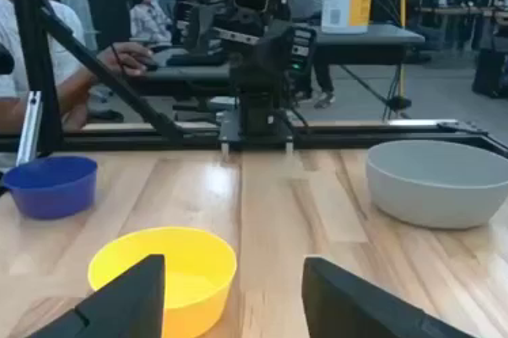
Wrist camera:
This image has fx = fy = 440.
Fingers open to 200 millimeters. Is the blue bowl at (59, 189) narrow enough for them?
Yep.
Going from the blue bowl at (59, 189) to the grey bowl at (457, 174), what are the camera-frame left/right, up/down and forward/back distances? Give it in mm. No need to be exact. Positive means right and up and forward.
(485, 19, 26)
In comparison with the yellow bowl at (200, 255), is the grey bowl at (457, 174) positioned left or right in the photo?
right
